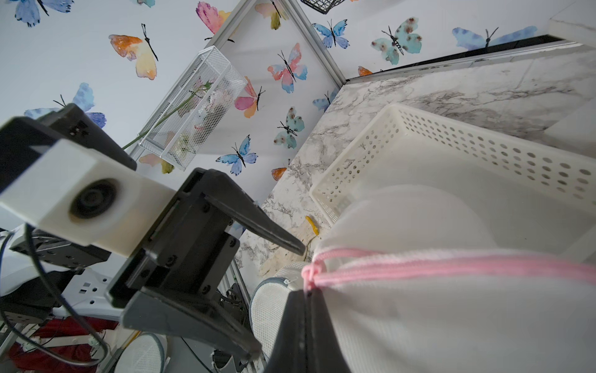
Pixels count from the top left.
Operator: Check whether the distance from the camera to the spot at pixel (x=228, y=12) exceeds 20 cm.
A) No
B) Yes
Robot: B) Yes
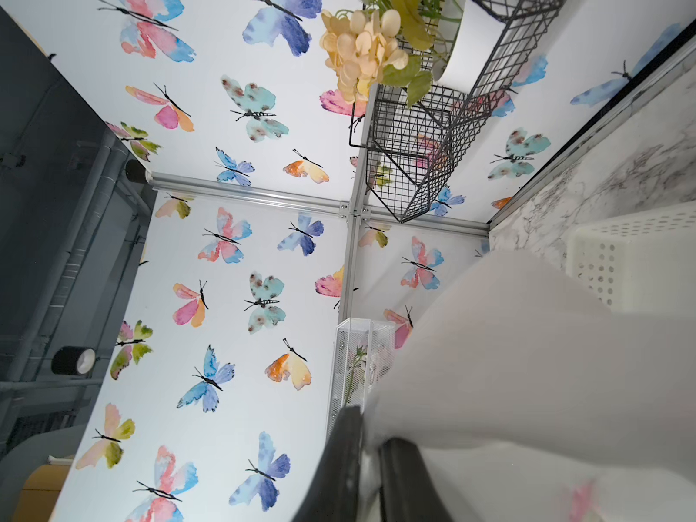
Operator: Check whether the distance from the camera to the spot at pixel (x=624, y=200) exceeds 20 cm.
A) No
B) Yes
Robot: B) Yes
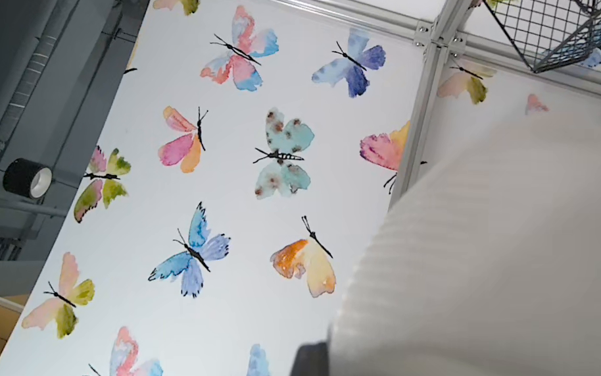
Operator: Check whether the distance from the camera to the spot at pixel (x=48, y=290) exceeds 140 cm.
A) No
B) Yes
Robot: A) No
